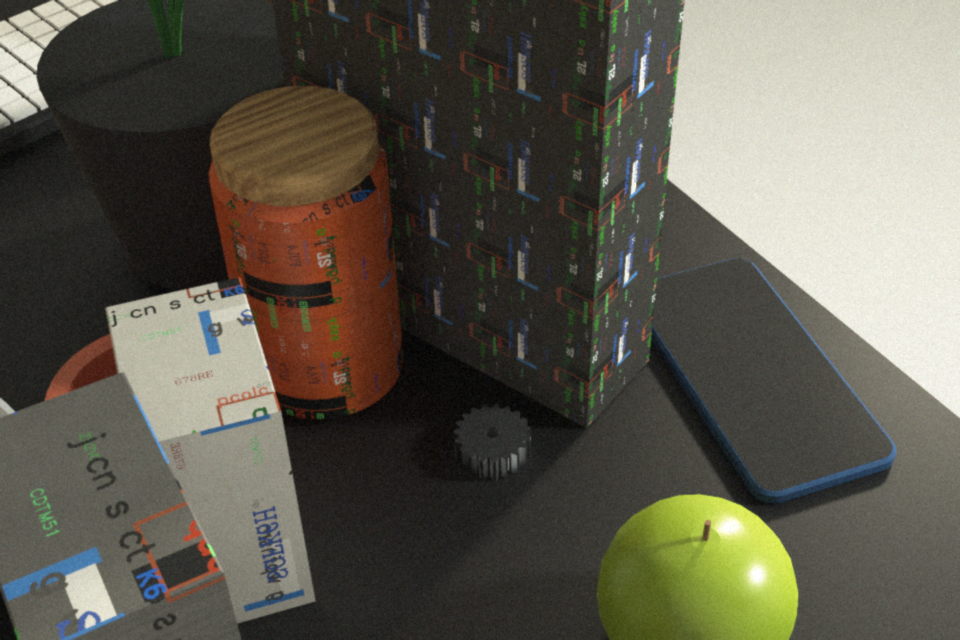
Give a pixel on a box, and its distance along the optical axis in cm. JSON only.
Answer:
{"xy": [220, 435], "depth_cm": 49.5}

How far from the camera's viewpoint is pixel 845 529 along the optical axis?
0.607 m

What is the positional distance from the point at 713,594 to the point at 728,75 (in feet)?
6.162

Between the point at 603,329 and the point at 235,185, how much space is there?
0.182 metres

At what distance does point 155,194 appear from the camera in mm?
669

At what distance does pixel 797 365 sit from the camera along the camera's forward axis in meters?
0.672

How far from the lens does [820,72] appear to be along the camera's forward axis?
2273mm

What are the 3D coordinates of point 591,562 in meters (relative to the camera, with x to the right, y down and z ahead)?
(0.050, 0.110, 0.596)

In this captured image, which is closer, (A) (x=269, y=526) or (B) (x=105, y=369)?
(A) (x=269, y=526)

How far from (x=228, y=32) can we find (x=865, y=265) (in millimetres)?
1398

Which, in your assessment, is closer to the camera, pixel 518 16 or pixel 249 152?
pixel 518 16

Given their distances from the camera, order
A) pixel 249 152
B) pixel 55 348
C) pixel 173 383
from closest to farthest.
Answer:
pixel 173 383
pixel 249 152
pixel 55 348

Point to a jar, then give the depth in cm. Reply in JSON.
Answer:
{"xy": [311, 244], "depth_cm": 57.7}

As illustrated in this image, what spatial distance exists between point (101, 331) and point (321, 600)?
0.718ft

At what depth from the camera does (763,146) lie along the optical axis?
2.123 meters

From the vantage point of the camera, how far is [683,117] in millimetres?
2185

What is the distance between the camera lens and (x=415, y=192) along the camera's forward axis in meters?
0.631

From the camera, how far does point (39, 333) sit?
711 millimetres

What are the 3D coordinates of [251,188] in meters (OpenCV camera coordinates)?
(-0.097, -0.056, 0.562)
